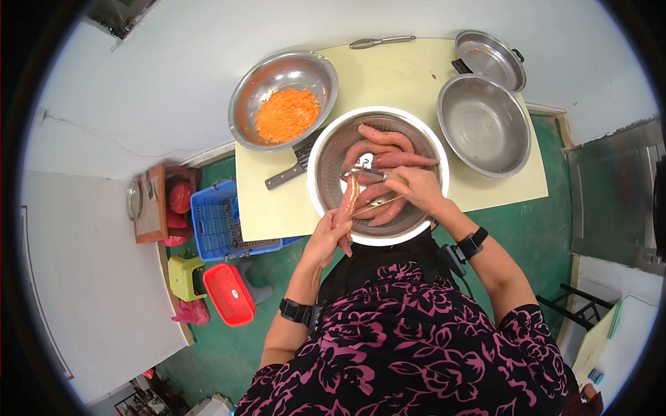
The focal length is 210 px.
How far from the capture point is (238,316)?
1.04 metres

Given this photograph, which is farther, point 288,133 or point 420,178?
point 288,133

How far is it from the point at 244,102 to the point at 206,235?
3.020ft

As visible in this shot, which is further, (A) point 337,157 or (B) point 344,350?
(A) point 337,157

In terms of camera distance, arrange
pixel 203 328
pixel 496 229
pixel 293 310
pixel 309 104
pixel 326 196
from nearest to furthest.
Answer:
pixel 293 310, pixel 326 196, pixel 309 104, pixel 496 229, pixel 203 328

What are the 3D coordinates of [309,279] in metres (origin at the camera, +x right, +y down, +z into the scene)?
(-0.064, 0.121, 0.352)

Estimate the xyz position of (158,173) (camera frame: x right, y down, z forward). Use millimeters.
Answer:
(-1243, -242, 979)

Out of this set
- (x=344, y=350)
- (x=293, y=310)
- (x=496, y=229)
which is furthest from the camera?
(x=496, y=229)

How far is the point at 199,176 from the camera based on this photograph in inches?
53.16

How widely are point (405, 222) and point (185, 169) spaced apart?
5.297 ft

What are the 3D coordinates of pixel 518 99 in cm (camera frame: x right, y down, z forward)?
(58.2, -37.3, 47.1)

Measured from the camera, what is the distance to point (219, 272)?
111.5cm

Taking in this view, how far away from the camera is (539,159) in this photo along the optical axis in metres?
0.47

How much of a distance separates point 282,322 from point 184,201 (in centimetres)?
142.3

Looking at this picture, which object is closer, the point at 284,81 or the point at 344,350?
the point at 344,350

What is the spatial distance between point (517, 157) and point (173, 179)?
1.83 meters

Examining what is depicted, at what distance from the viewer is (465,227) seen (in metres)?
0.34

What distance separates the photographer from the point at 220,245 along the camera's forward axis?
45.77 inches

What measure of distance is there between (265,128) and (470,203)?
62.5 centimetres

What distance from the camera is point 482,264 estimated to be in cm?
30.6

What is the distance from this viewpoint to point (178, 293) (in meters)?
1.18

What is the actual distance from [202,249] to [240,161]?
2.556 feet

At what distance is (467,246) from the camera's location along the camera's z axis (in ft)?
1.11
